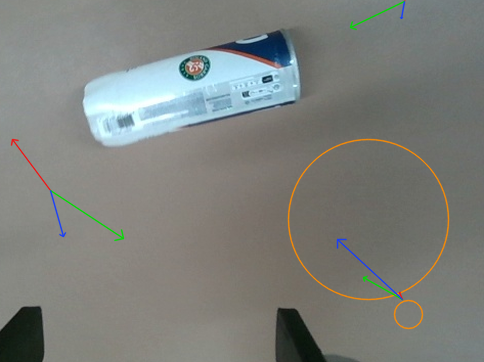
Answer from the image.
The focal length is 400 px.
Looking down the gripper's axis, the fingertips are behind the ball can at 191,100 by 228 mm.
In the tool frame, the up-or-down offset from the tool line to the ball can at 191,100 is 120 mm up.
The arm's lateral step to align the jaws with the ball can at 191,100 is 17 mm to the right.
